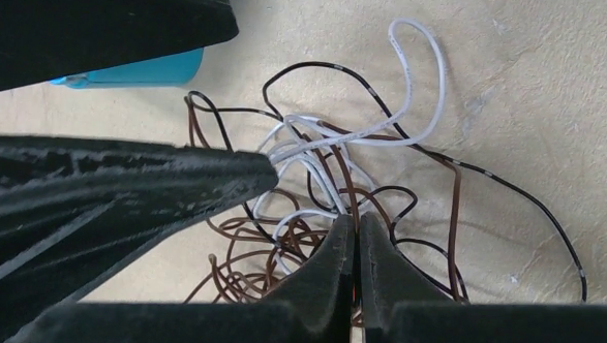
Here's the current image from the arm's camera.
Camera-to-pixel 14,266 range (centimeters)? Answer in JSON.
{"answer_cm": 9.2}
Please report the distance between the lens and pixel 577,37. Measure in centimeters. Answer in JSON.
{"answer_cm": 13.1}
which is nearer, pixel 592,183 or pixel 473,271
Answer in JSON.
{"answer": "pixel 592,183"}
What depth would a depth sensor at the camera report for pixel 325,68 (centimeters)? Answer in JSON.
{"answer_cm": 18.9}
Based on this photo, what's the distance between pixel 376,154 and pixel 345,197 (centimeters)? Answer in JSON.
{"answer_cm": 2.5}
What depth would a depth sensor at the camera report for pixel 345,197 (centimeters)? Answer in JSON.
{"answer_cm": 19.3}
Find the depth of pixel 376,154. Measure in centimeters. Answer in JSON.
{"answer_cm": 18.1}
